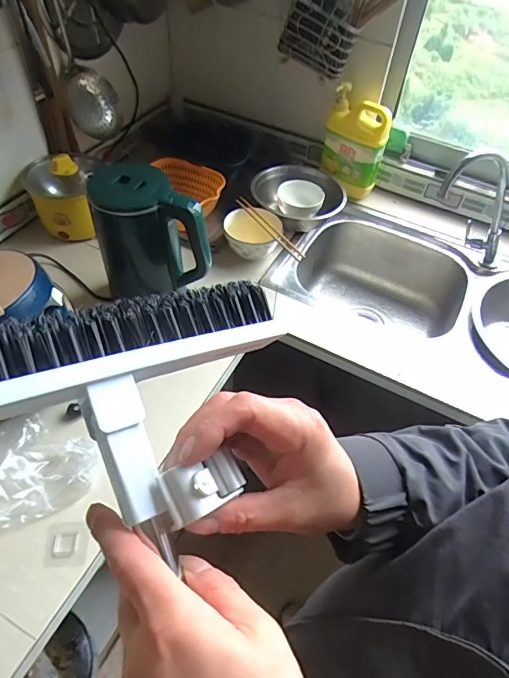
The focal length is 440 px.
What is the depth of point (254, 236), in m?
0.930
